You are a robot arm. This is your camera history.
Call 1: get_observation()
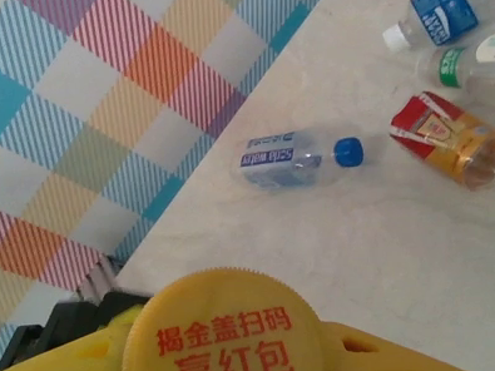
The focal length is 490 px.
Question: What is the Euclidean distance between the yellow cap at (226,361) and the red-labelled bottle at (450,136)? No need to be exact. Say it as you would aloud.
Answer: forty-two centimetres

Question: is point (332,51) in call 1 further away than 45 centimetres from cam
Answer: yes

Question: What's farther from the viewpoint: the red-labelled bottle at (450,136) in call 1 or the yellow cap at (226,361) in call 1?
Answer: the red-labelled bottle

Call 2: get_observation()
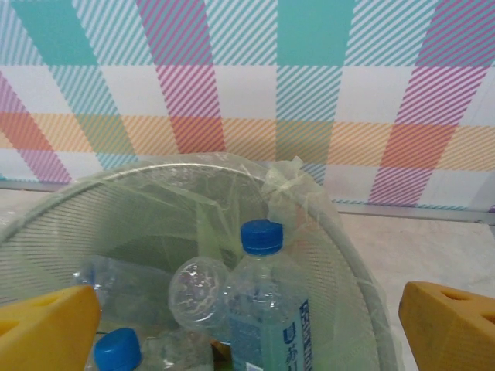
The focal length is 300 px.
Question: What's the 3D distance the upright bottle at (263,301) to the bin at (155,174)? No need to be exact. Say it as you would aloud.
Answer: thirteen centimetres

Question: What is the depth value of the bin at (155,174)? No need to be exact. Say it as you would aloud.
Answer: twenty-four centimetres

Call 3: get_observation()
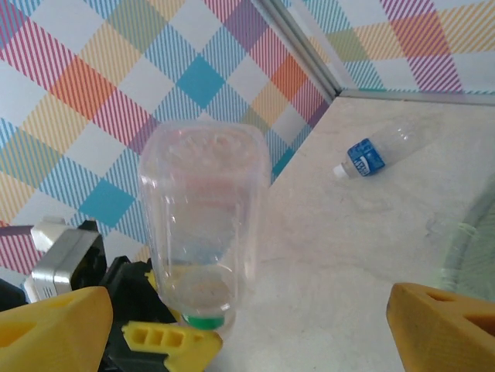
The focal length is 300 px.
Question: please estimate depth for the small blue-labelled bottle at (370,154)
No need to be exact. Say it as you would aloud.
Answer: fifty-six centimetres

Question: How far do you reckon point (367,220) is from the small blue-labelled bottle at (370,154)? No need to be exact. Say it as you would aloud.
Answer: twelve centimetres

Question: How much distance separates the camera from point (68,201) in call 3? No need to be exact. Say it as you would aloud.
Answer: sixty-four centimetres

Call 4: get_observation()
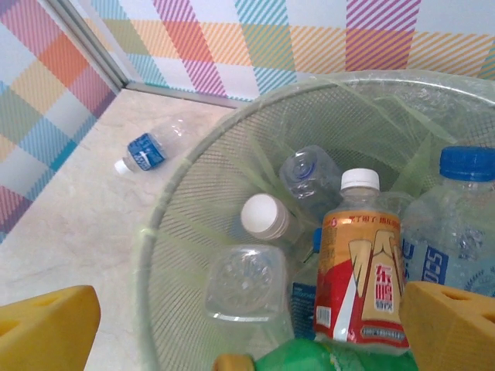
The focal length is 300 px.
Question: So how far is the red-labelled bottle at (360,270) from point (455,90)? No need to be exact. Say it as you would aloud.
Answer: thirteen centimetres

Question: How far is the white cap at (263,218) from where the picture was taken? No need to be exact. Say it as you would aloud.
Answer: twenty-seven centimetres

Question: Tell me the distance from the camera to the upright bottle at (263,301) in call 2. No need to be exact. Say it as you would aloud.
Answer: twenty-two centimetres

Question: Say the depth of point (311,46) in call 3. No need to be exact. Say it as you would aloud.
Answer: seventy-seven centimetres

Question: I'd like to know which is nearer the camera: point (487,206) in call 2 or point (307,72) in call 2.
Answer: point (307,72) in call 2

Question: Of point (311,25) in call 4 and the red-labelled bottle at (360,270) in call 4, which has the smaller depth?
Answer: the red-labelled bottle at (360,270) in call 4

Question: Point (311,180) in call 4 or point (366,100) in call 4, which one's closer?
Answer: point (366,100) in call 4

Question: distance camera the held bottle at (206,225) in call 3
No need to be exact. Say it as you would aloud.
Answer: fourteen centimetres

